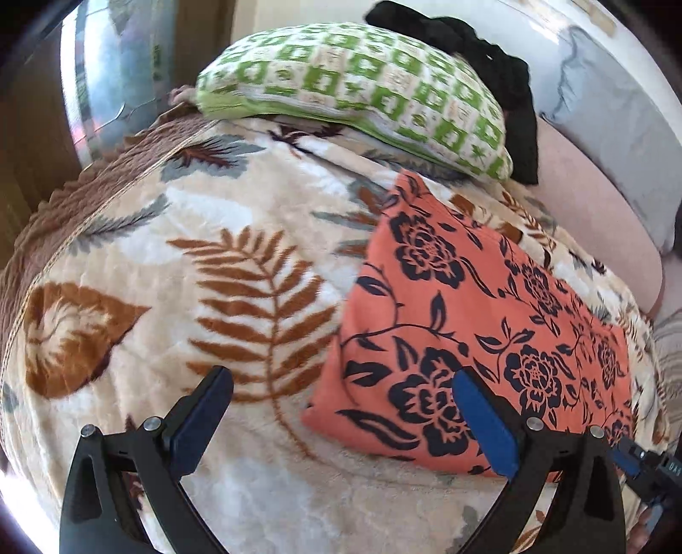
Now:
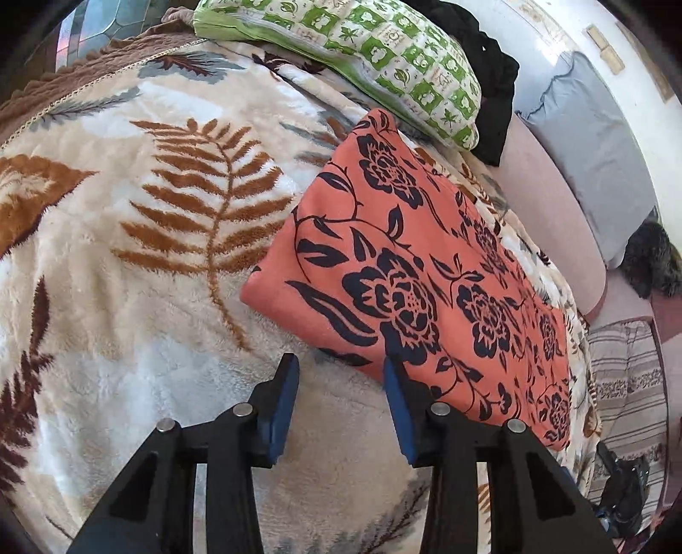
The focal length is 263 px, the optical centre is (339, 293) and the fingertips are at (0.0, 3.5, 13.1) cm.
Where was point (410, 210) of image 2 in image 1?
[452, 291]
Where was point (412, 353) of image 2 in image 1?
[453, 445]
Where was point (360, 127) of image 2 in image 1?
[390, 205]
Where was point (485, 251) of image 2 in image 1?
[535, 297]
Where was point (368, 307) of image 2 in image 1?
[412, 414]
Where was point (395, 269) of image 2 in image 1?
[438, 369]
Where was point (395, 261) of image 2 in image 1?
[438, 359]
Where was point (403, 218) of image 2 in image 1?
[445, 304]
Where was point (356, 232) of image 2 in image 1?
[399, 340]
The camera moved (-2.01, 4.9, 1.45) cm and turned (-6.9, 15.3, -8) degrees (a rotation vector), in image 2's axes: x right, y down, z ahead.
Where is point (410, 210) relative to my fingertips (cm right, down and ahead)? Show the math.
Same point in image 1: (452, 291)
Lens distortion: too large to triangulate
Estimated depth ~ 19.9 cm
Right of the camera ~ 5.7 cm
Down from the camera ~ -6.7 cm
From the fingertips = (right, down, depth) - fingertips = (5.7, -6.7, 19.9) - (0.0, 3.5, 13.1) = (5.7, -10.2, 6.8) cm
Between the fingers? no
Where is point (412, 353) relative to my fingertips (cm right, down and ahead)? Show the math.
Same point in image 1: (453, 445)
Lens distortion: too large to triangulate
Estimated depth ~ 13.7 cm
Right of the camera ~ 4.0 cm
Down from the camera ~ 3.3 cm
From the fingertips = (right, down, depth) - fingertips = (4.0, 3.3, 13.7) - (0.0, 3.5, 13.1) = (4.0, -0.2, 0.6) cm
Between the fingers? maybe
